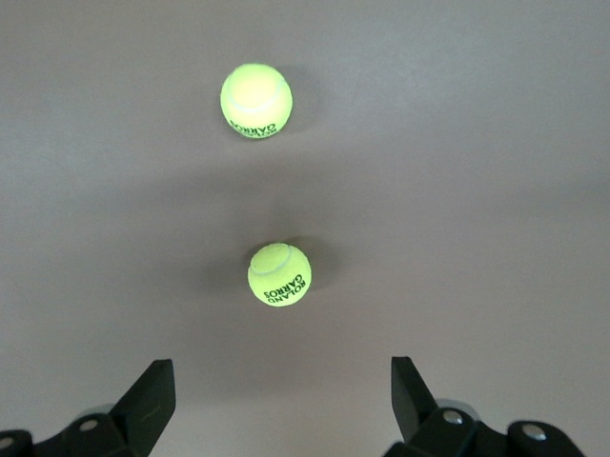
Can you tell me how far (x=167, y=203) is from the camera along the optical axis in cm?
41.4

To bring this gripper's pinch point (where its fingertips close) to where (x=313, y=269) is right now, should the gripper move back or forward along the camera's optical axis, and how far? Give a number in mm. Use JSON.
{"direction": "forward", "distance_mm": 265}

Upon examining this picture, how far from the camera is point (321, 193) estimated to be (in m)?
0.40

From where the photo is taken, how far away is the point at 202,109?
0.38 metres

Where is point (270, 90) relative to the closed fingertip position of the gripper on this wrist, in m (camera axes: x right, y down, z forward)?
(-0.022, -0.183, 0.161)

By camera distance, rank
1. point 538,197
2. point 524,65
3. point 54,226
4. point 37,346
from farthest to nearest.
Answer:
1. point 37,346
2. point 54,226
3. point 538,197
4. point 524,65

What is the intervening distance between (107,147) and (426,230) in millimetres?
362

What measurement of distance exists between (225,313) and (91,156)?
23.4cm

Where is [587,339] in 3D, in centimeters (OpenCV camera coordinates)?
(33.5, 13.1, 43.7)

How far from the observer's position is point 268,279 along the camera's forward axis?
0.37m

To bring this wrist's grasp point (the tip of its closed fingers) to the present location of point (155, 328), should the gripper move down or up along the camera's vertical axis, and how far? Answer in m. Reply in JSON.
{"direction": "down", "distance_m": 0.064}

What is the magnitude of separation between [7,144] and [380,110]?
0.41 metres

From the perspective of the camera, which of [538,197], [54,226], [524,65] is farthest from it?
[54,226]

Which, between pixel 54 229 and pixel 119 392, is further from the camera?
pixel 119 392

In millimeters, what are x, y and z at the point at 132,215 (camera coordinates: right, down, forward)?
(-199, -16, 420)

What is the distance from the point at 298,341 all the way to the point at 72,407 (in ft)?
1.08

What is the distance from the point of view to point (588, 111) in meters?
0.37

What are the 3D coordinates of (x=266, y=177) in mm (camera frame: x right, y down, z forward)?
(-44, -57, 401)

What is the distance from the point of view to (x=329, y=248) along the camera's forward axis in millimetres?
421

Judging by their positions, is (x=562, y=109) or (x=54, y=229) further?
(x=54, y=229)

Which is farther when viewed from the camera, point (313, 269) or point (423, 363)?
point (423, 363)

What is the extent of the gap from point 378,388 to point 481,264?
0.20 m

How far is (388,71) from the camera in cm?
36.5

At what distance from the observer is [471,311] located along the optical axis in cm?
43.4

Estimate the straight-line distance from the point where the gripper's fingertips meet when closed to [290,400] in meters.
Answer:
0.36

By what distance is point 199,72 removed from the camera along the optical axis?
374 millimetres

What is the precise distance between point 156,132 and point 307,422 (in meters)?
0.41
